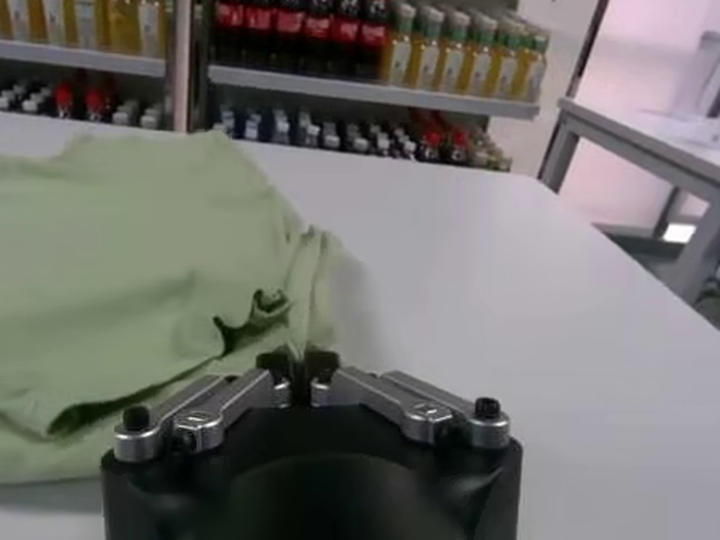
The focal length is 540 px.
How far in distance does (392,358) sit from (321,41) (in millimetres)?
1212

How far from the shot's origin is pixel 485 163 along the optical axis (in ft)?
5.17

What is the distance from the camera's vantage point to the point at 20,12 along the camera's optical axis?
46.20 inches

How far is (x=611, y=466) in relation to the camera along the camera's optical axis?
0.26 meters

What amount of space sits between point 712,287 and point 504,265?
138.5 centimetres

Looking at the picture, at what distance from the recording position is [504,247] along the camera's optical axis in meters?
0.47

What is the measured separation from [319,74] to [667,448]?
125.7 cm

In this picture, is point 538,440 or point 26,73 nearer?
point 538,440

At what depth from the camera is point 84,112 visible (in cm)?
132.6

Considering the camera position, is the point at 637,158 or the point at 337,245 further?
the point at 637,158

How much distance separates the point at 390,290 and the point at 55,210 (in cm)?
23.3

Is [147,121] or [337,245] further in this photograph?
[147,121]

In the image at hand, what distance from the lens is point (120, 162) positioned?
0.42m

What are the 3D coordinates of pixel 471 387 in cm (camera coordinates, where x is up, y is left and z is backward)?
(-6.3, -5.9, -29.1)

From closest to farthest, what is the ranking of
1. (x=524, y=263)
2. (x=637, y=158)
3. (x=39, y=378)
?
(x=39, y=378)
(x=524, y=263)
(x=637, y=158)

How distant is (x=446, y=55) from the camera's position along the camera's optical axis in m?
1.40

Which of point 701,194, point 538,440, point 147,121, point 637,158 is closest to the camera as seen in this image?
point 538,440

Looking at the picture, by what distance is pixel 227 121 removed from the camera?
1431 millimetres

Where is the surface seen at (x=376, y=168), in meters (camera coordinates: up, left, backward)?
(0.110, -0.016, -0.587)

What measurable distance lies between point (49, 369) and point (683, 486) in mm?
291

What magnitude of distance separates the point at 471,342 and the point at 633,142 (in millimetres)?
943

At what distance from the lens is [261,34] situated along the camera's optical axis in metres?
1.30

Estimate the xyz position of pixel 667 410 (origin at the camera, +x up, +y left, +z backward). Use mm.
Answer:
(-78, -170, -309)
